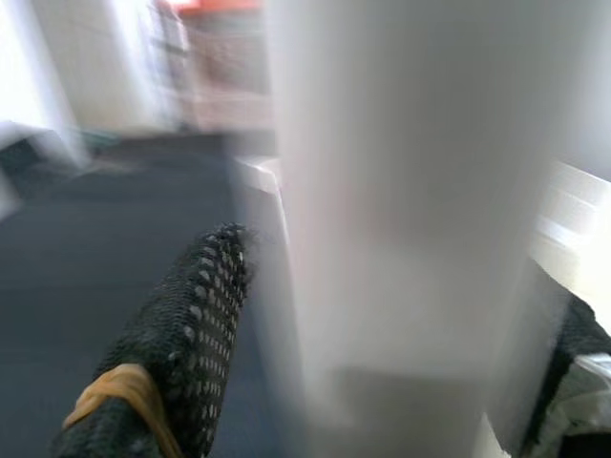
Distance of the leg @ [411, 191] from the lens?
5.1 cm

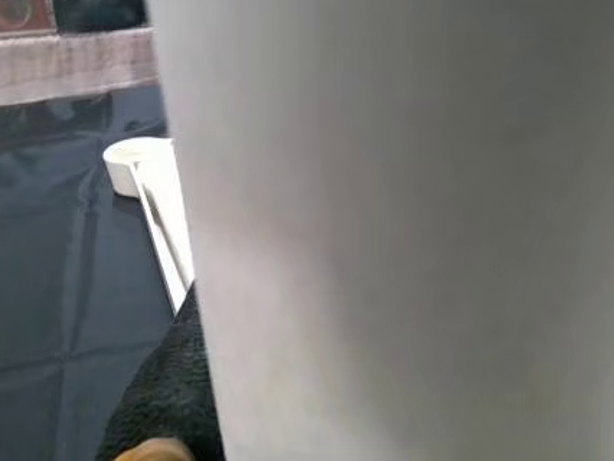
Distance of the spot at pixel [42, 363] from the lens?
35.5 cm

